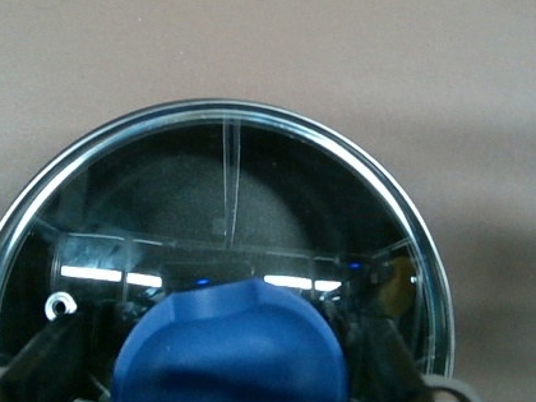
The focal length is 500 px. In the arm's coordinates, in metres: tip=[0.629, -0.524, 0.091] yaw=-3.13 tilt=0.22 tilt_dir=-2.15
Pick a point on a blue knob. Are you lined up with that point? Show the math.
Blue knob: at (225, 374)
Going straight down, the gripper lands at: (224, 346)
Offset right in the image ≈ -0.002 m
Offset up in the image ≈ 0.005 m, ignoring height (the point only appears below the landing spot because of the viewpoint)
Image right, in the arm's axes = (cos(yaw), sin(yaw)) = (cos(-3.13), sin(-3.13)) = (-1.000, -0.012)
Image up, in the arm's axes = (-sin(yaw), cos(yaw)) = (0.012, -1.000)
Move = offset right × image right + offset up × image up = -0.002 × (-1.000, -0.012) + 0.005 × (0.012, -1.000) = (0.002, -0.005) m
Target = tip + move = (0.629, -0.524) + (0.002, -0.005) = (0.631, -0.529) m
Distance to move = √(0.002² + (-0.005)²) = 0.005 m
Lined up (within 0.02 m)? 0.005 < 0.02, so yes
